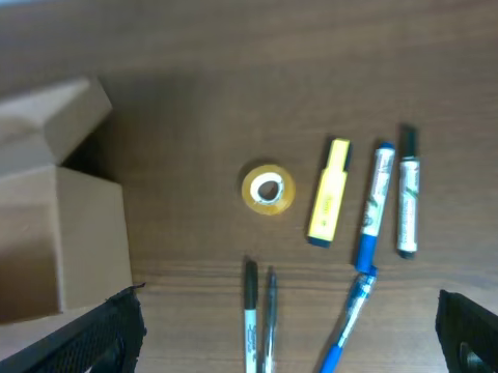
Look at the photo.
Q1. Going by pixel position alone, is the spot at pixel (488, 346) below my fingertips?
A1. yes

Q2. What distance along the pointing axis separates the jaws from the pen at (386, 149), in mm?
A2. 271mm

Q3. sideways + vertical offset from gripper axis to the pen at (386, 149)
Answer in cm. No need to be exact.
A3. right 10cm, then down 4cm

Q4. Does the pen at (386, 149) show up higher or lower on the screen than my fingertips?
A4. higher

